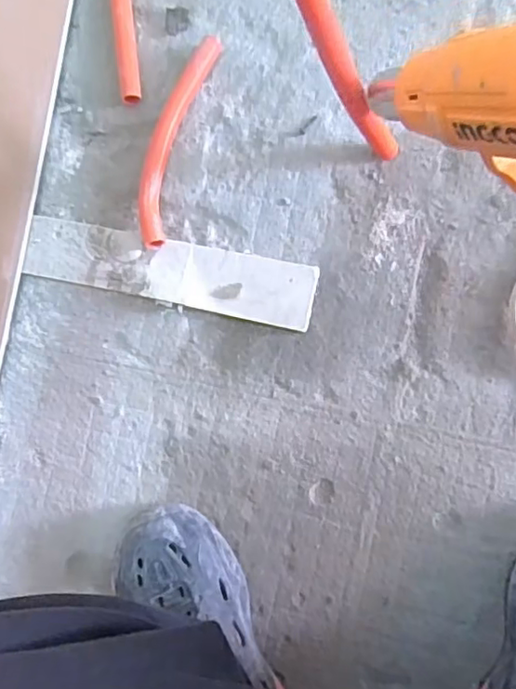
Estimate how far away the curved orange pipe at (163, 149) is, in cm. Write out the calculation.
Edges: (207, 37), (144, 247)
Real size ≈ 21.6 cm
Size in the image = √((207 − 144)² + (247 − 37)²) = 219 px
Focal length ≈ 580 px
Depth = focal length × real size ÷ size in the image = 580 × 21.6 ÷ 219 = 57.2 cm
